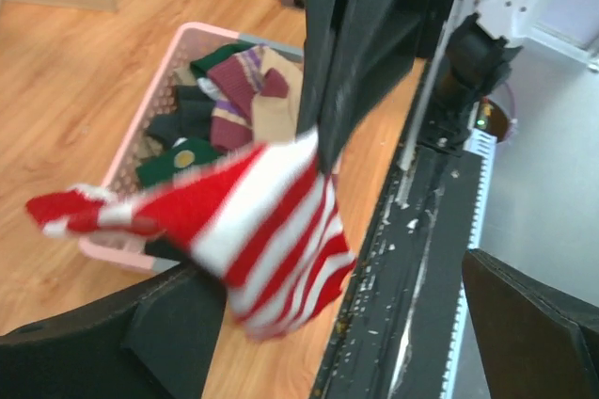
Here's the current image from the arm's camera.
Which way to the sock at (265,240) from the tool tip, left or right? left
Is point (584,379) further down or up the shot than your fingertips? down
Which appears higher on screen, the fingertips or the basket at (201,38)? the basket at (201,38)
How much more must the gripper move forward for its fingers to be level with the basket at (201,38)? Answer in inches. 14.5
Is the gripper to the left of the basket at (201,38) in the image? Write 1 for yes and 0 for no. 0
